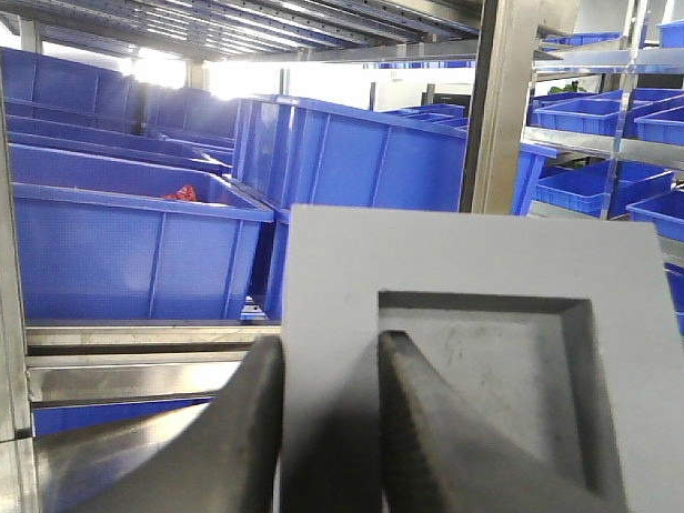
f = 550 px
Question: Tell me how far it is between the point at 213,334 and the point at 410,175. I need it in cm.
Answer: The distance is about 36.6 cm.

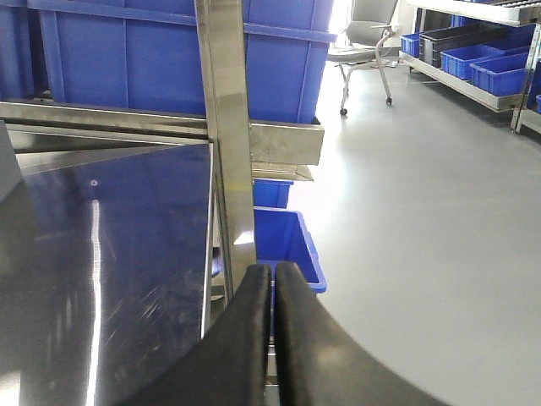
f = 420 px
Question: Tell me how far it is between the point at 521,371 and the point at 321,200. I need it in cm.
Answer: The distance is about 108.7 cm.

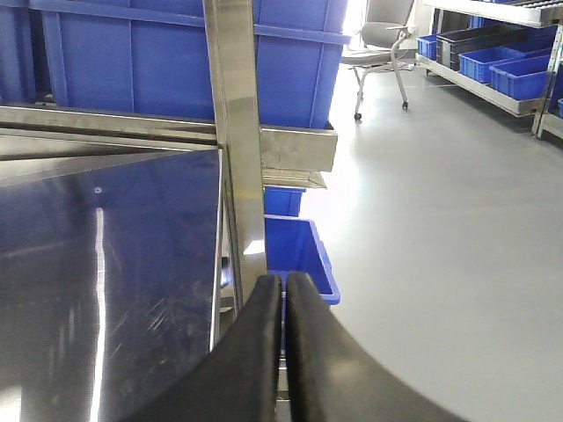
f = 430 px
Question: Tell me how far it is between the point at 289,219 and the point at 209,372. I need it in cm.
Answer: The distance is about 115.5 cm.

